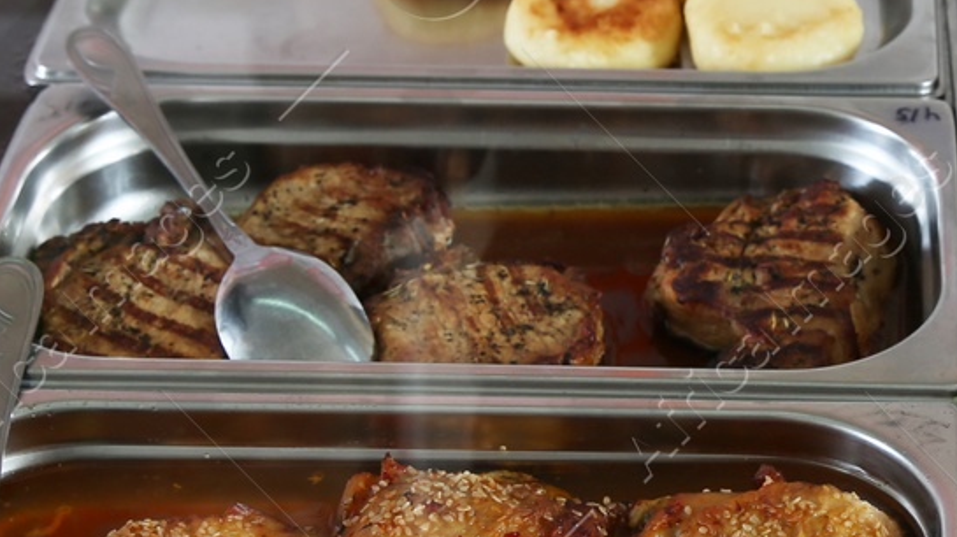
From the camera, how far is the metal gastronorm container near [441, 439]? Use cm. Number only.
83.6
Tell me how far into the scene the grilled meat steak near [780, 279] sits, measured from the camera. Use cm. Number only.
88.6
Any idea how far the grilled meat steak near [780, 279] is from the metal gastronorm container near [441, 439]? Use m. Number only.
0.124
